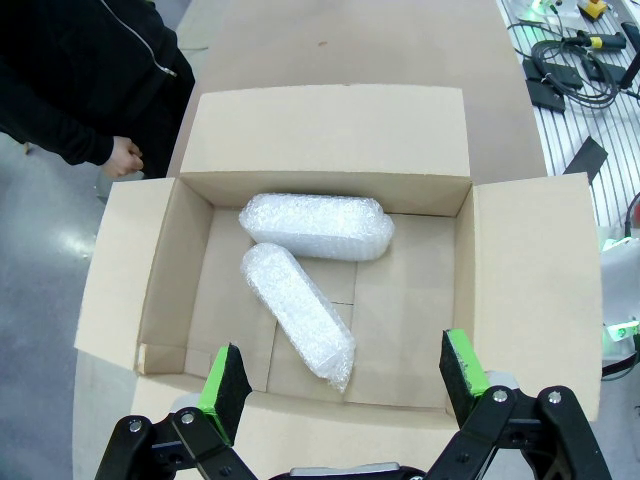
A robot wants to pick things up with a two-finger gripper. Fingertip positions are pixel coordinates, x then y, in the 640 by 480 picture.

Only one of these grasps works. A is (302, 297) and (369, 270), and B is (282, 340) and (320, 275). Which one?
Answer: B

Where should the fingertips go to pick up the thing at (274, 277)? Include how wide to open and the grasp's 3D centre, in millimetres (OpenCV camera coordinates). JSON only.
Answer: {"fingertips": [[279, 333], [333, 292]], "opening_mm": 76, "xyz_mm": [-15, 77, 399]}

